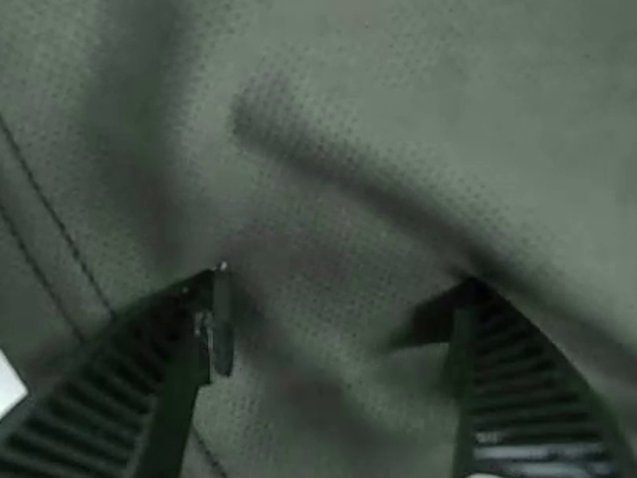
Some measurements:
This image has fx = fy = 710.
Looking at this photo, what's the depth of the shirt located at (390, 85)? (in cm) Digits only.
11.2
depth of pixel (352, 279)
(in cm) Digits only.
12.2
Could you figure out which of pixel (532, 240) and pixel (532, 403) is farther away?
pixel (532, 240)
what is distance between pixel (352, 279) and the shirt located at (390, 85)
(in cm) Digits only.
3.3
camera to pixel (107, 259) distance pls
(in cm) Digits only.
11.9
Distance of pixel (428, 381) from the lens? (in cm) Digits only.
13.3
